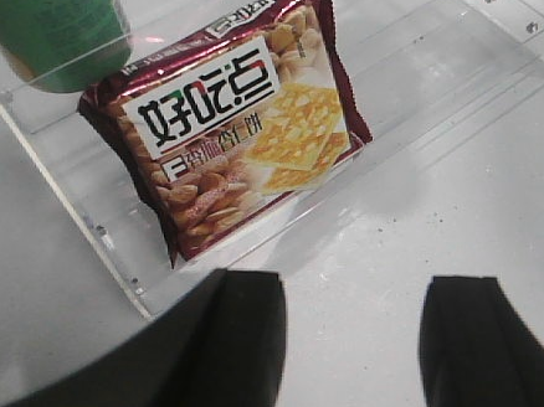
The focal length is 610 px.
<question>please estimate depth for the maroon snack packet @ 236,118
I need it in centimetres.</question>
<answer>roughly 33.0 cm</answer>
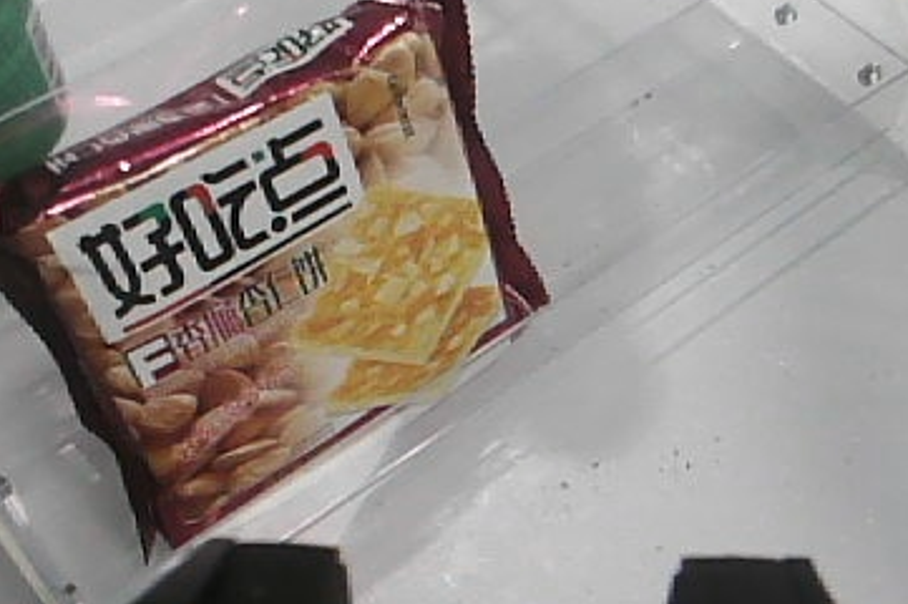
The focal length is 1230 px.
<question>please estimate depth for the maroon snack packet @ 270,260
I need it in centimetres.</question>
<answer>roughly 33.1 cm</answer>
